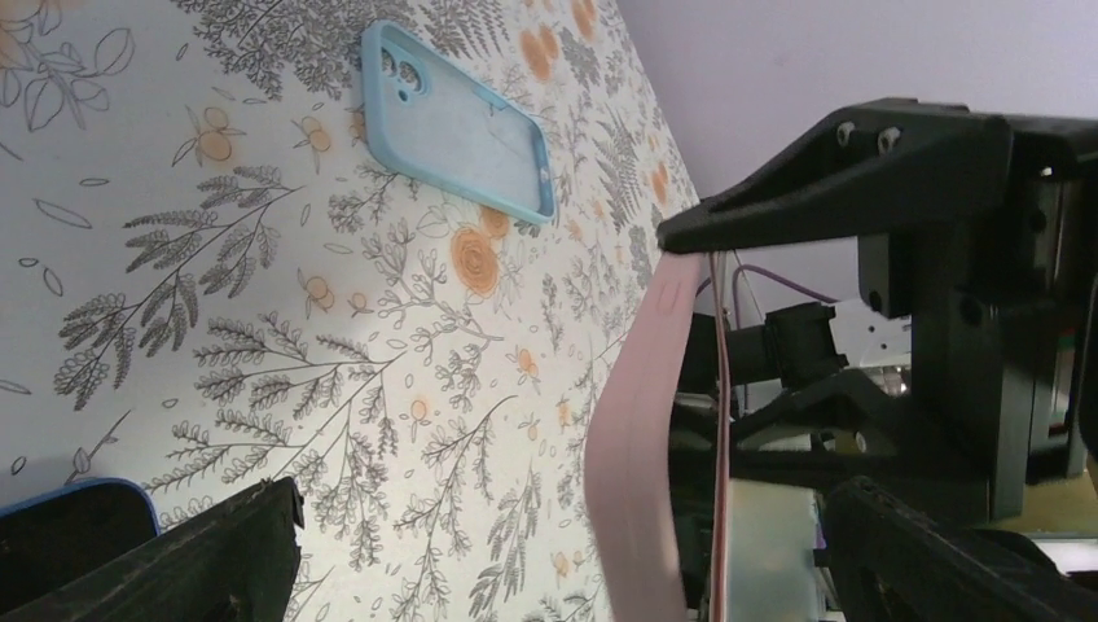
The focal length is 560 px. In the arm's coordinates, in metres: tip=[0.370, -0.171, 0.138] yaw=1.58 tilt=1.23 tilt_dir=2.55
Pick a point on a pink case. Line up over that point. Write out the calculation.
Pink case: at (627, 491)
Going straight down, the gripper lands at: (562, 512)
Offset right in the picture ≈ -0.002 m
Offset up in the picture ≈ 0.002 m
Picture right, in the arm's axes = (cos(yaw), sin(yaw)) = (cos(1.58), sin(1.58)) = (-0.009, 1.000)
Picture up, in the arm's axes = (-sin(yaw), cos(yaw)) = (-1.000, -0.009)
Move = offset right × picture right + offset up × picture up = -0.002 × (-0.009, 1.000) + 0.002 × (-1.000, -0.009) = (-0.002, -0.002) m
Goal = tip + move = (0.370, -0.171) + (-0.002, -0.002) = (0.368, -0.173) m
Length of the move = √((-0.002)² + (-0.002)²) = 0.003 m
Lined up already (within 0.02 m)? 0.003 < 0.02, so yes
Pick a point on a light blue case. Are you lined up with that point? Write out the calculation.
Light blue case: at (451, 135)
Going straight down, the gripper lands at: (562, 512)
Offset right in the picture ≈ 0.083 m, after correcting for the viewing angle (in raw pixels, the point is left of the landing spot)
Offset up in the picture ≈ 0.212 m
Picture right, in the arm's axes = (cos(yaw), sin(yaw)) = (cos(1.58), sin(1.58)) = (-0.009, 1.000)
Picture up, in the arm's axes = (-sin(yaw), cos(yaw)) = (-1.000, -0.009)
Move = offset right × picture right + offset up × picture up = 0.083 × (-0.009, 1.000) + 0.212 × (-1.000, -0.009) = (-0.213, 0.081) m
Goal = tip + move = (0.370, -0.171) + (-0.213, 0.081) = (0.157, -0.090) m
Length of the move = √((-0.213)² + 0.081²) = 0.228 m
Lined up (within 0.02 m)? 0.228 ≥ 0.02, so no
